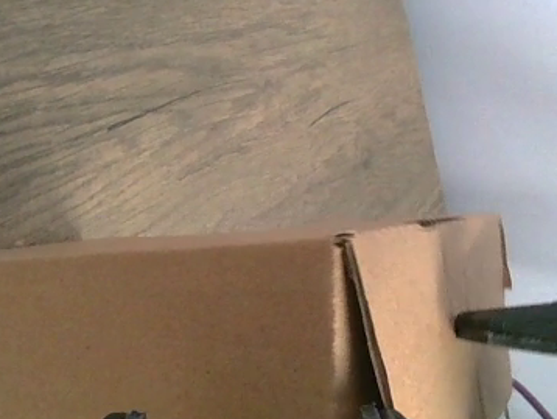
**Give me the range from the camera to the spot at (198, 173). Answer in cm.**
approximately 34.4 cm

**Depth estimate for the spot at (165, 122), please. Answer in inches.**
approximately 12.8 in

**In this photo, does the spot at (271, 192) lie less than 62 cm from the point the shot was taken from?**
yes

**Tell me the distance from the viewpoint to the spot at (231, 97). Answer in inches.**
approximately 14.8 in

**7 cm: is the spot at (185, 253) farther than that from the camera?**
yes

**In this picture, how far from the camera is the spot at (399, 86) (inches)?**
approximately 23.5 in

